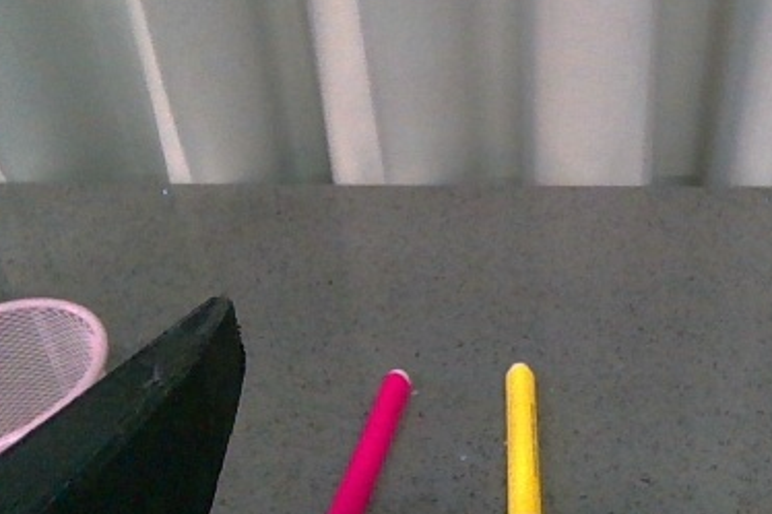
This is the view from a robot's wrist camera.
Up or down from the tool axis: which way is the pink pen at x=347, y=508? Down.
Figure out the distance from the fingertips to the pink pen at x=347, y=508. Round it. Approximately 13 inches.
